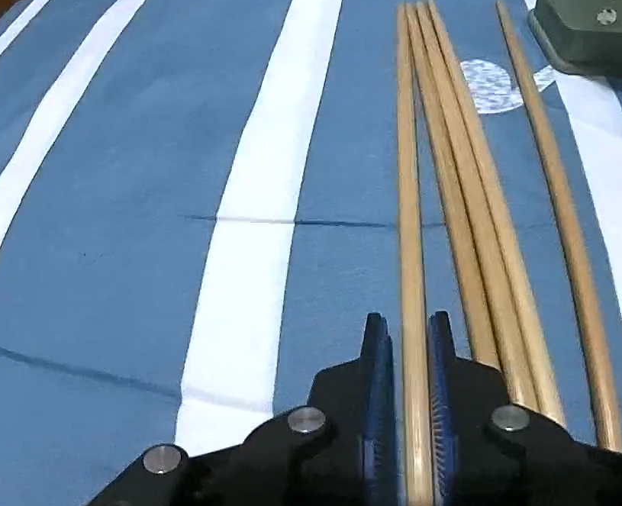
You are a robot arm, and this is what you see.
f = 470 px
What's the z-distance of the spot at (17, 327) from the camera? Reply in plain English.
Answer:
The depth is 153mm.
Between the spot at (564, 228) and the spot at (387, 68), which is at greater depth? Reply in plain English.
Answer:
That's the spot at (387, 68).
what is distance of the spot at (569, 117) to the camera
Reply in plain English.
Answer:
It's roughly 166mm from the lens.
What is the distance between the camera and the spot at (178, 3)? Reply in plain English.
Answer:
Somewhere near 257mm.
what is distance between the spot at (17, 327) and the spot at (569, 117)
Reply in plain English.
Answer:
234mm
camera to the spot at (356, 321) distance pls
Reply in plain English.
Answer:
136mm from the camera.
